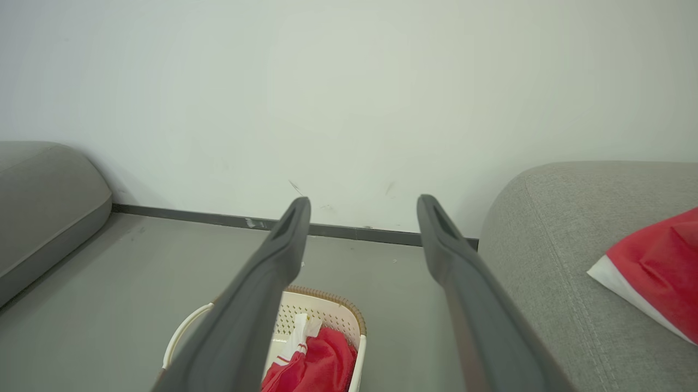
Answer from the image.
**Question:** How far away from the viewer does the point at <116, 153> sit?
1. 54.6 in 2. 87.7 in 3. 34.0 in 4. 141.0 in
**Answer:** 3

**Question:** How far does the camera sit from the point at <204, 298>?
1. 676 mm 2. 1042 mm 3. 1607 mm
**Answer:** 1

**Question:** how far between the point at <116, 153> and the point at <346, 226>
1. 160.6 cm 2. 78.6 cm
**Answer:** 2

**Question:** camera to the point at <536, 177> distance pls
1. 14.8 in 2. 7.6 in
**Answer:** 1

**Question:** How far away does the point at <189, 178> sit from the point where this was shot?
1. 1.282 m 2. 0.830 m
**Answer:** 2

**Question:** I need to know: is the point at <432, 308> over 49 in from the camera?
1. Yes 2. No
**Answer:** 2

